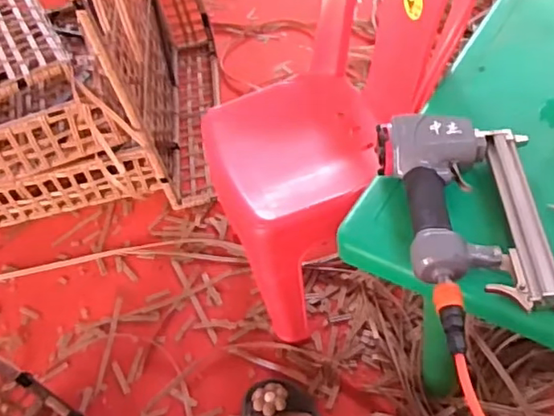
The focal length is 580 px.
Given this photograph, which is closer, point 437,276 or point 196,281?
point 437,276

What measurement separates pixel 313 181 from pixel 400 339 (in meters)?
0.335

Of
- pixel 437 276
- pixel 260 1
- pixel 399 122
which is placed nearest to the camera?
pixel 437 276

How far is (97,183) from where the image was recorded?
1.294 m

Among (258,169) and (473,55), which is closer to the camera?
(473,55)

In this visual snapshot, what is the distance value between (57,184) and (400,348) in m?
0.781

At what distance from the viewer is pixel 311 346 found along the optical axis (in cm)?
106.7

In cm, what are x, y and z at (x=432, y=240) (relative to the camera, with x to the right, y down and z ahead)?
(15.3, 3.2, 56.8)

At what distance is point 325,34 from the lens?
1.008 metres

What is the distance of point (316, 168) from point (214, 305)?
369 mm

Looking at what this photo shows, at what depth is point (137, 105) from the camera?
1.151 m

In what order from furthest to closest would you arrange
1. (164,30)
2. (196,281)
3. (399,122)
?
(164,30) > (196,281) > (399,122)

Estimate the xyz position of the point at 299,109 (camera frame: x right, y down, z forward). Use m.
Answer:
(0.041, -0.177, 1.048)

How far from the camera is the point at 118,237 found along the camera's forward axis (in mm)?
1278

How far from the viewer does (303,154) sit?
3.244 feet

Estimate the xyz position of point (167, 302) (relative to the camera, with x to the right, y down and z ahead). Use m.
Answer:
(-0.214, 0.186, 1.163)

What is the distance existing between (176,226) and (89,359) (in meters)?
0.325

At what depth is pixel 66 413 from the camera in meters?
1.015

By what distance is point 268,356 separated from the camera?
105.9 cm

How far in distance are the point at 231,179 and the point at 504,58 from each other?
448 millimetres

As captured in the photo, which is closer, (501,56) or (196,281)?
(501,56)

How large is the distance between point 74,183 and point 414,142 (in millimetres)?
870

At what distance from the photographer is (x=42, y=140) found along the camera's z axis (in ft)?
3.831
